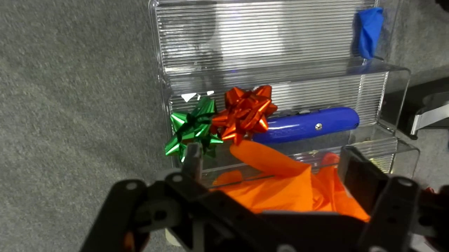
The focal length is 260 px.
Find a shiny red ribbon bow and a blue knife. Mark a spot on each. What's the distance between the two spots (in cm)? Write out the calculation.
Shiny red ribbon bow: pixel (240, 120), depth: about 22.7 cm
Blue knife: pixel (292, 128), depth: about 26.7 cm
Offset in the image plane: about 5.7 cm
Depth offset = 26.7 - 22.7 = 4.0 cm
Distance = sqrt(offset in the image plane^2 + depth offset^2) = sqrt(5.7^2 + 4.0^2) = 7.0 cm
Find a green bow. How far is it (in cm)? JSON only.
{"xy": [191, 123], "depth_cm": 21.6}
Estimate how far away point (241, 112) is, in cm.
22.5
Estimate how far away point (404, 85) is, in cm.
27.9
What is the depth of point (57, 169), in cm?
27.9
